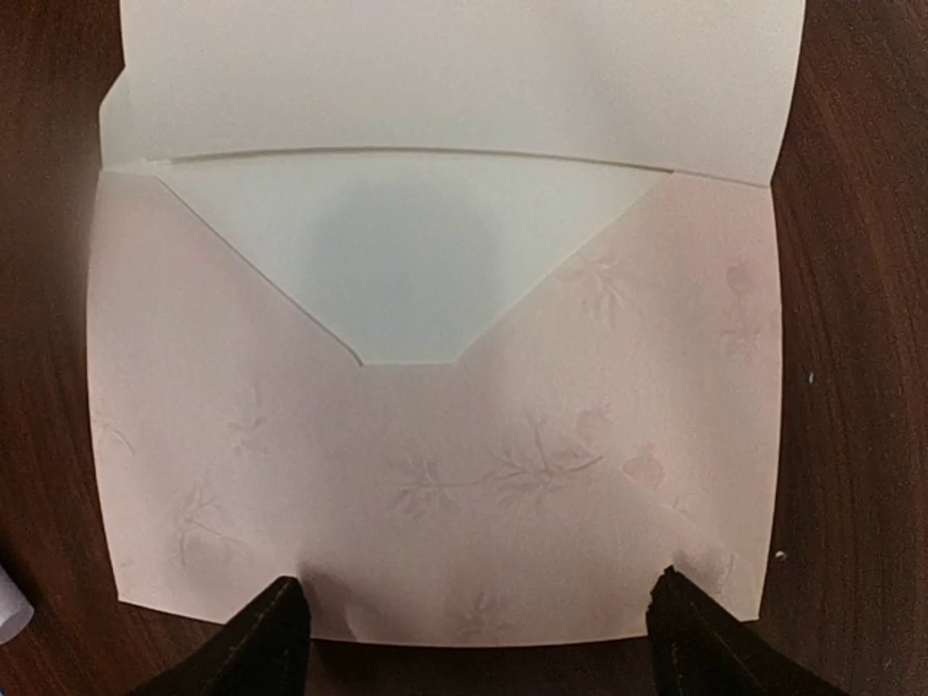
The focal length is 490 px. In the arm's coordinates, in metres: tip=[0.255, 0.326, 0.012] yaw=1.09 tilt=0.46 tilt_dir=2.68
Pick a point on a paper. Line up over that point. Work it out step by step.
Paper: pixel (503, 496)
Going straight down, the gripper lands at: (479, 607)
Error right in the image ≈ 0.005 m
Error up in the image ≈ 0.025 m
Image right, in the arm's axes = (cos(yaw), sin(yaw)) = (cos(1.09), sin(1.09)) = (0.462, 0.887)
Image up, in the arm's axes = (-sin(yaw), cos(yaw)) = (-0.887, 0.462)
Move = error right × image right + error up × image up = 0.005 × (0.462, 0.887) + 0.025 × (-0.887, 0.462) = (-0.020, 0.016) m
Goal = tip + move = (0.255, 0.326) + (-0.020, 0.016) = (0.235, 0.342) m
Length of the move = √((-0.020)² + 0.016²) = 0.026 m
Lined up before the move (within 0.02 m)? 0.026 ≥ 0.02, so no
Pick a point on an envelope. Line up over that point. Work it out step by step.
Envelope: pixel (432, 293)
Going straight down, the gripper lands at: (479, 607)
Error right in the image ≈ -0.009 m
Error up in the image ≈ 0.064 m
Image right, in the arm's axes = (cos(yaw), sin(yaw)) = (cos(1.09), sin(1.09)) = (0.462, 0.887)
Image up, in the arm's axes = (-sin(yaw), cos(yaw)) = (-0.887, 0.462)
Move = error right × image right + error up × image up = -0.009 × (0.462, 0.887) + 0.064 × (-0.887, 0.462) = (-0.061, 0.022) m
Goal = tip + move = (0.255, 0.326) + (-0.061, 0.022) = (0.194, 0.348) m
Length of the move = √((-0.061)² + 0.022²) = 0.065 m
Lined up before the move (within 0.02 m)? 0.065 ≥ 0.02, so no
